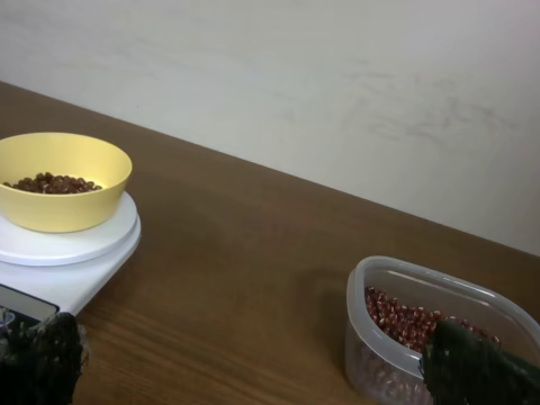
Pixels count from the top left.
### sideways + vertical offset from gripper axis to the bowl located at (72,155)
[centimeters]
Left 19.1 cm / down 4.0 cm.

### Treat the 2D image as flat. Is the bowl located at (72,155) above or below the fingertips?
Above.

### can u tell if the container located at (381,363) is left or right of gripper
Right.

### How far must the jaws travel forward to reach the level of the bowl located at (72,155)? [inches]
11.2 in.

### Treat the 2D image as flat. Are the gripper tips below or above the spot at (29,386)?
Above.

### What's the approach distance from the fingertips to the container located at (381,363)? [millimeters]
114 mm.

